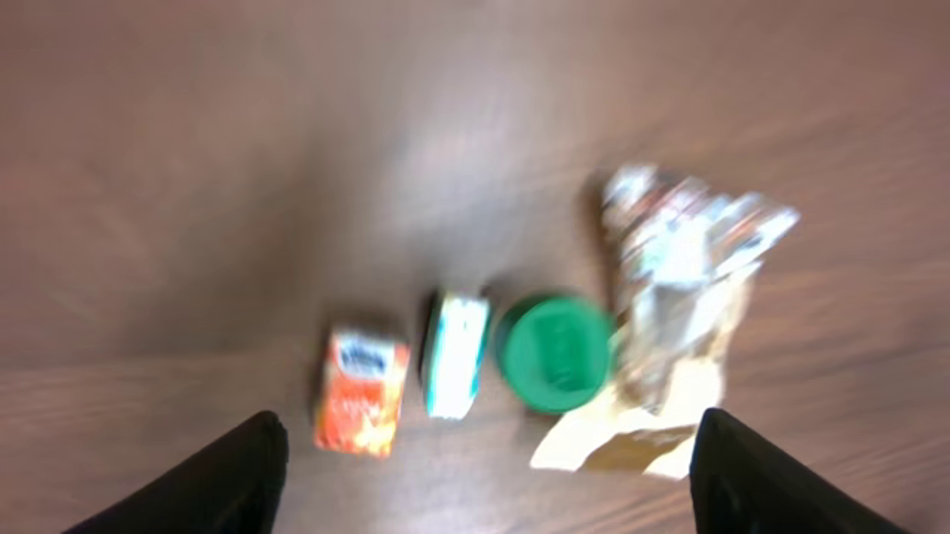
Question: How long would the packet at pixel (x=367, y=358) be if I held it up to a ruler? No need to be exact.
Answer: 3 inches.

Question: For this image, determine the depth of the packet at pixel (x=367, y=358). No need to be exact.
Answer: 12 inches.

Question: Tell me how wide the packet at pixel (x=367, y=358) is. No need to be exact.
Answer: 2 inches.

